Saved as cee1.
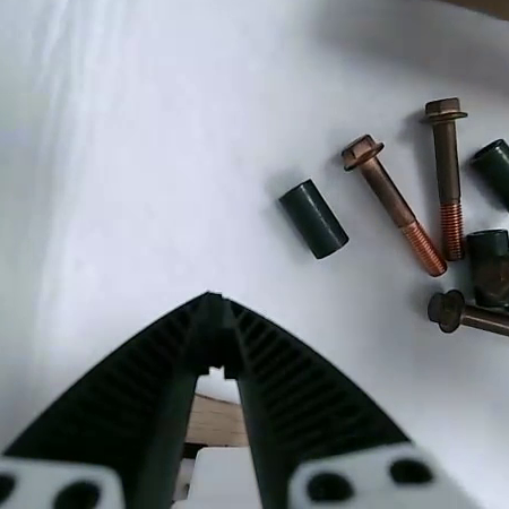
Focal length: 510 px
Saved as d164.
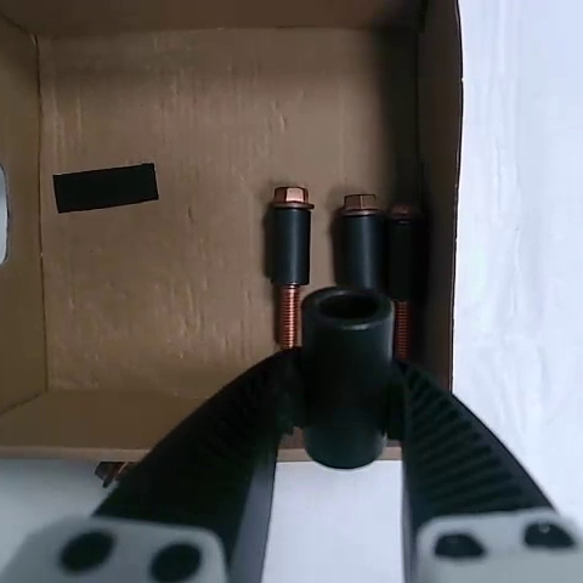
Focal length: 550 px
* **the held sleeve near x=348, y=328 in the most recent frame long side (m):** 0.044
